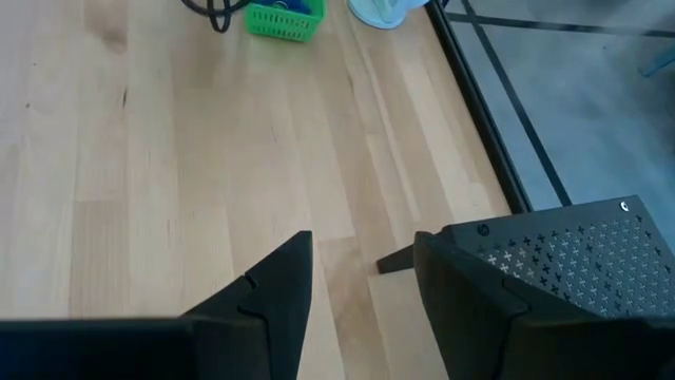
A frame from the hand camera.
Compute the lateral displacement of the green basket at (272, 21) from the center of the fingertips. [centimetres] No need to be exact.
10 left
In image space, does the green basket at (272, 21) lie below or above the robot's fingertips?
above
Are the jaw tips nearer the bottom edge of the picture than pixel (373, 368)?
no
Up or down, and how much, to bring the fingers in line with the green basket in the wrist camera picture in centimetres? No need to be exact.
10 up
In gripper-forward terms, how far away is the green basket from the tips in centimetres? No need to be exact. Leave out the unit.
41
